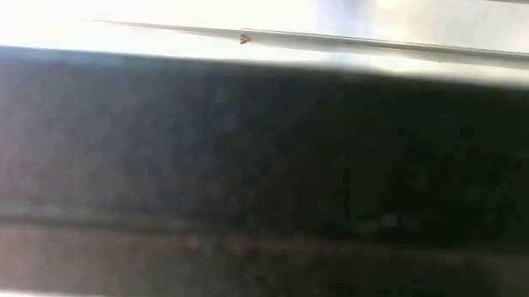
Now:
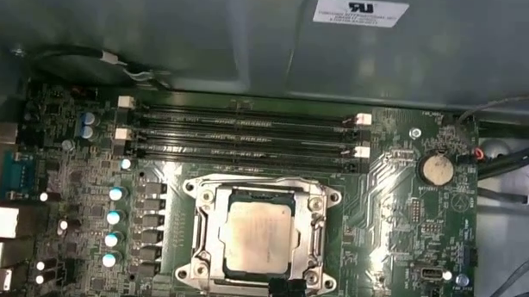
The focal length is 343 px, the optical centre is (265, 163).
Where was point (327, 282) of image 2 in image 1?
out of view
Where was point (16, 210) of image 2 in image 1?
out of view
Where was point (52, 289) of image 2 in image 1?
out of view
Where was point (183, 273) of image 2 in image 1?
out of view
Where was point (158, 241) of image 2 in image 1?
out of view
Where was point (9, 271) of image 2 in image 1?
out of view
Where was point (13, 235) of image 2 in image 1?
out of view
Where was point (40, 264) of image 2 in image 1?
out of view
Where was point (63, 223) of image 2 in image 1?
out of view
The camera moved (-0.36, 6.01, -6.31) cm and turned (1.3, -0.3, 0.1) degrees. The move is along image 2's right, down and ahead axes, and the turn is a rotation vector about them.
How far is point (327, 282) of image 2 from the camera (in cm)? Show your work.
Same point in image 1: out of view, so can't triangulate
Estimated depth ≈ 22.0 cm
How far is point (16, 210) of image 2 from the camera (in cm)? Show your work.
Same point in image 1: out of view, so can't triangulate
Estimated depth ≈ 19.0 cm
